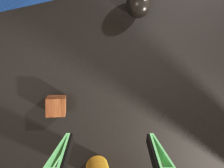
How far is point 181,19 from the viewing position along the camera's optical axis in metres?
0.232

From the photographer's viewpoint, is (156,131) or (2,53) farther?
(156,131)

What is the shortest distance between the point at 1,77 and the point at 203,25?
274mm

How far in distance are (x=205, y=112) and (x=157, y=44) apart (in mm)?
134

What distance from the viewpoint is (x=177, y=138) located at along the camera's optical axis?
261mm

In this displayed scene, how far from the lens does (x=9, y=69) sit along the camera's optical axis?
0.194 meters

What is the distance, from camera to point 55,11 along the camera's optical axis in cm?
19.6

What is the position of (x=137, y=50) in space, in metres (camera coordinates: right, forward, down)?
(0.034, 0.224, -0.045)

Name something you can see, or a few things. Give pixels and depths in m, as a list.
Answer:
- block (55, 106): 0.191 m
- ball (138, 8): 0.189 m

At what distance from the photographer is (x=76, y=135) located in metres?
0.224

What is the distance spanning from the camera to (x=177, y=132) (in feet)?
0.848

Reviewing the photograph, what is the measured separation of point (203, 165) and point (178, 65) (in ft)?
0.579

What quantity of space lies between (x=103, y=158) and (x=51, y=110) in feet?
0.331

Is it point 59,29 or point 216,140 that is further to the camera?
point 216,140

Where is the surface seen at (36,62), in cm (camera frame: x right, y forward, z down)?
(-9.0, 19.9, -2.6)

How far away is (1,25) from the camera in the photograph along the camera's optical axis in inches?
7.31

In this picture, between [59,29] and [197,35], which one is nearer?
[59,29]

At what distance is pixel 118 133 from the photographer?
237mm
